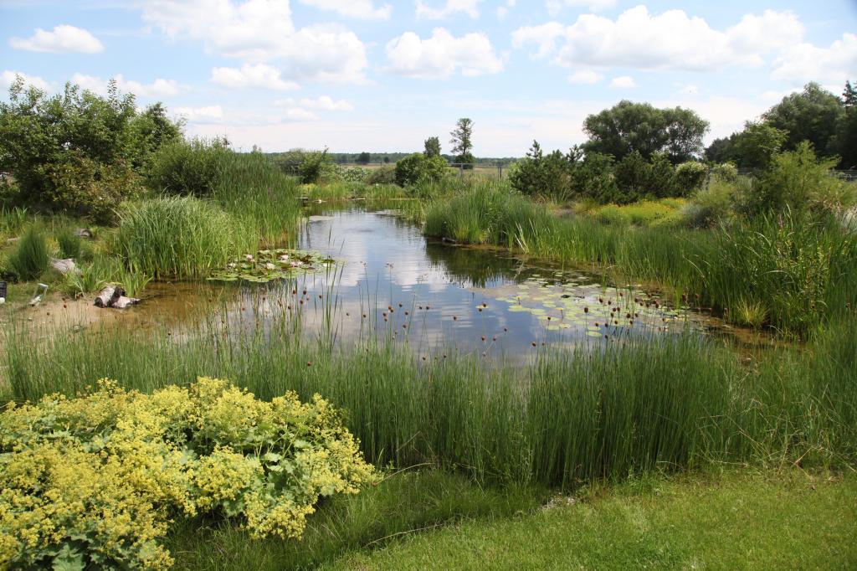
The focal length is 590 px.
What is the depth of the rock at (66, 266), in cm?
857.8
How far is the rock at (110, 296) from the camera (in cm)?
778.9
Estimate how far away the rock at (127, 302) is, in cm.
784.2
